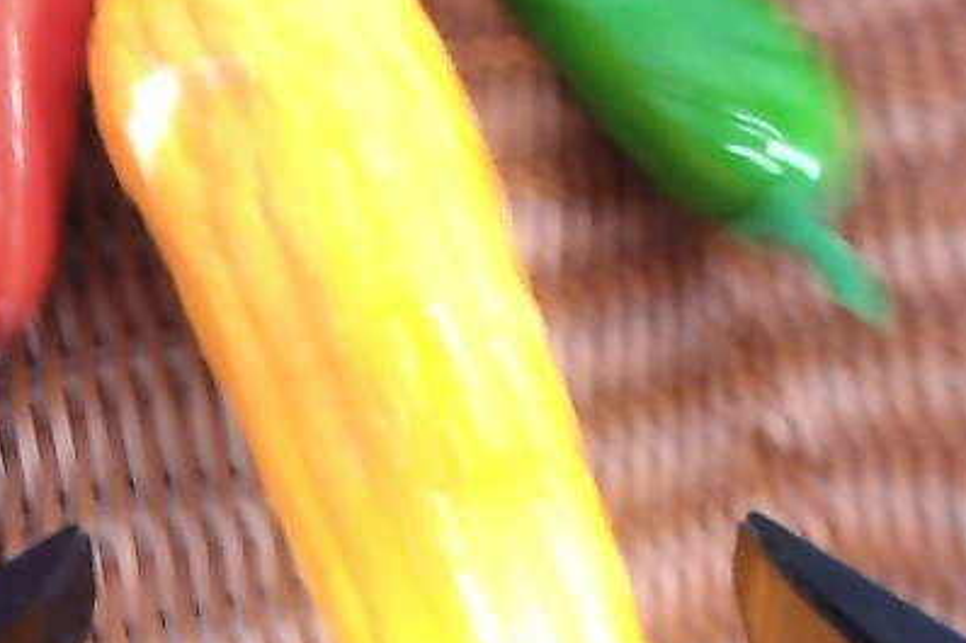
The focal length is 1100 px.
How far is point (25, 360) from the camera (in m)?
0.172
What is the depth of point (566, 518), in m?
0.144
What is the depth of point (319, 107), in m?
0.138
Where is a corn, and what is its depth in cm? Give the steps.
Pixel: (379, 433)
Endpoints: (252, 459), (546, 325)
Size in pixels = √((546 − 252)² + (459 − 325)²) = 323 px
Actual size ≈ 4.4 cm
Distance = focal length × actual size ÷ size in pixels = 1100 × 4.4 ÷ 323 = 15.0 cm
